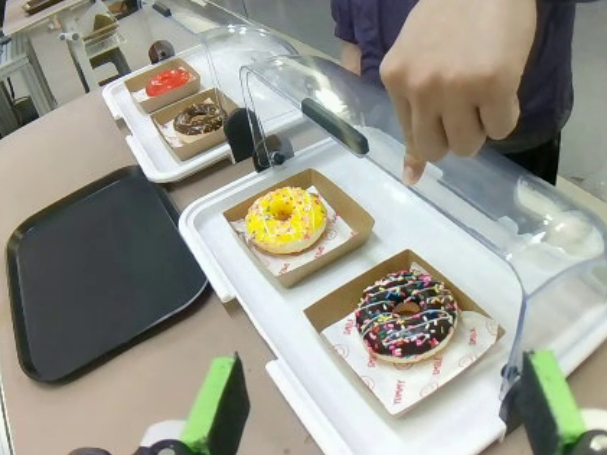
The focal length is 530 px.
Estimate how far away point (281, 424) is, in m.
0.436
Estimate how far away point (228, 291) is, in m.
0.526
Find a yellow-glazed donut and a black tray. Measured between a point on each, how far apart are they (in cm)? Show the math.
Yellow-glazed donut: pixel (286, 221), depth: about 57.5 cm
Black tray: pixel (100, 265), depth: about 62.6 cm
Offset across the image: about 26.1 cm
Depth offset = 62.6 - 57.5 = 5.1 cm
Total distance = sqrt(offset across the image^2 + depth offset^2) = sqrt(26.1^2 + 5.1^2) = 26.6 cm
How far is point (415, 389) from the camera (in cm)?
41.6
